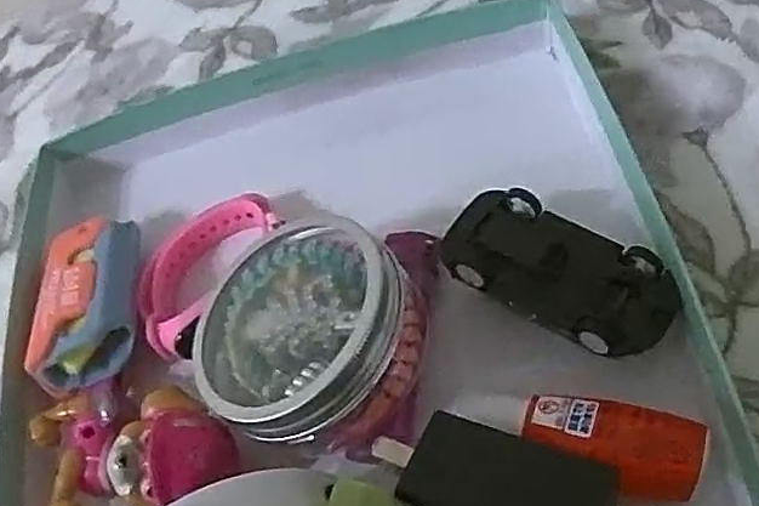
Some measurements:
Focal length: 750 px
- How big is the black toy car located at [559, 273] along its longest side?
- 74 millimeters
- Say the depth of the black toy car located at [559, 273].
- 225 millimeters
